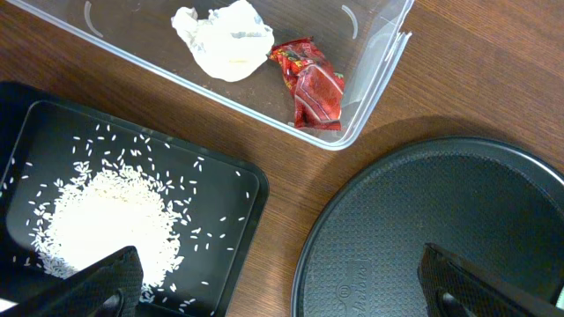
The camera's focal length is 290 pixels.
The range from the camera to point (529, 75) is 13.3 in.
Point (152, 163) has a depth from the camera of 11.7 in.
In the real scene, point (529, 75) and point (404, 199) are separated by 8.5 in, point to point.
